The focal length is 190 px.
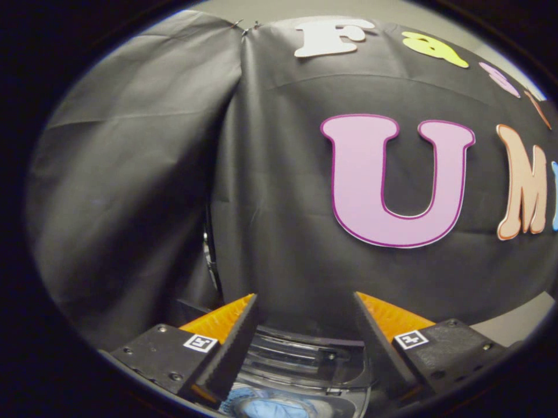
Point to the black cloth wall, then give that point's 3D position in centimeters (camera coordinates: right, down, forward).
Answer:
(282,220), at (0.7, 2.7, 37.7)

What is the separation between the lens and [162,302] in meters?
0.32

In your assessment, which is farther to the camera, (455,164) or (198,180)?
(198,180)

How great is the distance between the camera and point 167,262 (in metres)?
0.35

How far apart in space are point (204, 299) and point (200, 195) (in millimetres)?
305

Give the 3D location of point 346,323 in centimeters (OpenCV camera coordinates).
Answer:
(13.9, 29.3, 33.0)

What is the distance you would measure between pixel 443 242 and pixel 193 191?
0.51m

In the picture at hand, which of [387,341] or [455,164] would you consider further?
[455,164]

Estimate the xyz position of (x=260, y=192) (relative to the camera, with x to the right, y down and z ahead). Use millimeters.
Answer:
(-39, -38, 383)

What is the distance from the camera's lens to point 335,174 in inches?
12.90

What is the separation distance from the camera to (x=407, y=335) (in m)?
0.05

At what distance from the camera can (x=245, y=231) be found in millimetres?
398

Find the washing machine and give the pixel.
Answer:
(305, 354)

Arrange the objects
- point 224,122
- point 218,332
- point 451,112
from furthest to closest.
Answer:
1. point 224,122
2. point 451,112
3. point 218,332

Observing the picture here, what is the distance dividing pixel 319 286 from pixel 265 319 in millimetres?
207

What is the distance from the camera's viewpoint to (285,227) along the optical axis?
0.38 m

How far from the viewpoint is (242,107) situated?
366mm

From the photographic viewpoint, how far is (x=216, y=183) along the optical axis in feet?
1.32

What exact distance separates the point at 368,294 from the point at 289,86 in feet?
1.73
